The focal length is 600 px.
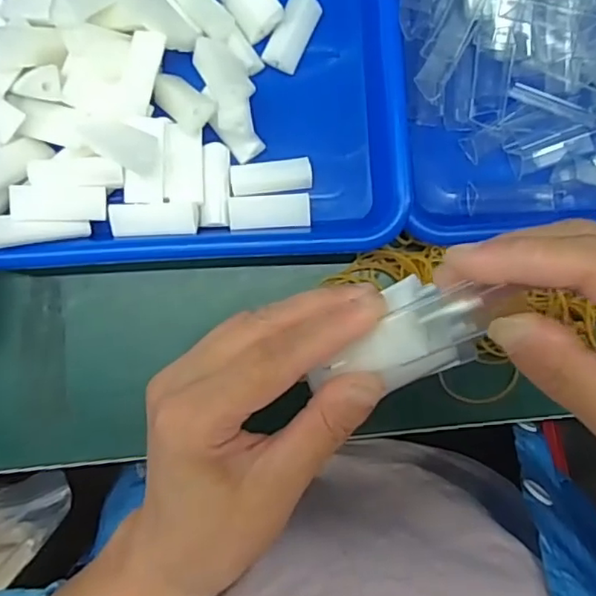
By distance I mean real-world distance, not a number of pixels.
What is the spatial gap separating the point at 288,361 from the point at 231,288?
0.471 ft

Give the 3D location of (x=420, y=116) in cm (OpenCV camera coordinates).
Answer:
(7.4, -11.1, 34.6)

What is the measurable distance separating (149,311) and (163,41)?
15.1 centimetres

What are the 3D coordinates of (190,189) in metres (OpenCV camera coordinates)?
(-0.058, -0.062, 0.328)

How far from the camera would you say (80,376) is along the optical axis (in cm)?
34.9

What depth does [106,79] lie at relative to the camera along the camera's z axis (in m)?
0.312

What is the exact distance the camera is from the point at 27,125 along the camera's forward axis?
327mm

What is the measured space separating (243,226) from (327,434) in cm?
14.7

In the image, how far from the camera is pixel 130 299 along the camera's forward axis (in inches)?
13.81

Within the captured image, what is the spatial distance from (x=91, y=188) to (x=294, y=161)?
0.110 metres

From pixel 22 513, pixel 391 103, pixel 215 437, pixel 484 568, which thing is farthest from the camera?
pixel 22 513

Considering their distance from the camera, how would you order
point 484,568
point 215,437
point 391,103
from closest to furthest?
point 215,437 < point 484,568 < point 391,103

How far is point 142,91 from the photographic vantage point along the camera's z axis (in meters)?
0.317

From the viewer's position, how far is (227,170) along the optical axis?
33.1 cm

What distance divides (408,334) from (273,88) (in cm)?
19.7

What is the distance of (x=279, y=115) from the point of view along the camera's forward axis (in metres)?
0.350

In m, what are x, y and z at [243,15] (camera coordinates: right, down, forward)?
(-0.031, -0.166, 0.334)

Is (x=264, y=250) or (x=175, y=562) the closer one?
(x=175, y=562)

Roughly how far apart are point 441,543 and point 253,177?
8.69 inches

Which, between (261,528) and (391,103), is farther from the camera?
(391,103)

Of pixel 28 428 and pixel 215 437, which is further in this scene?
pixel 28 428

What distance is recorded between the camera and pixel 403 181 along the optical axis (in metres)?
0.323

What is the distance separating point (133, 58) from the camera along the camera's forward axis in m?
0.310
